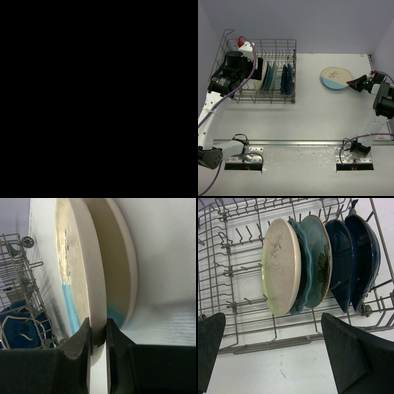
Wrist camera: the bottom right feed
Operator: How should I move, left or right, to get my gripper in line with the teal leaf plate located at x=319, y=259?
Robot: Right
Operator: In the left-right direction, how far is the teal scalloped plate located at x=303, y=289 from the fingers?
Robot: 51 mm to the right
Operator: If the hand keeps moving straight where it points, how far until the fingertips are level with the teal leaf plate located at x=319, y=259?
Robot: 185 mm
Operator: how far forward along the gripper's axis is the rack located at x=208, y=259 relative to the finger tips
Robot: 328 mm
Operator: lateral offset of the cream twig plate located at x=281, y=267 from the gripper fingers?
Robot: 12 mm to the right
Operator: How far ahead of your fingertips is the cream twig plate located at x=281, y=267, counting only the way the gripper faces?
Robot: 174 mm
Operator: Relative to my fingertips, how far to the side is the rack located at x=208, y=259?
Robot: 216 mm to the left
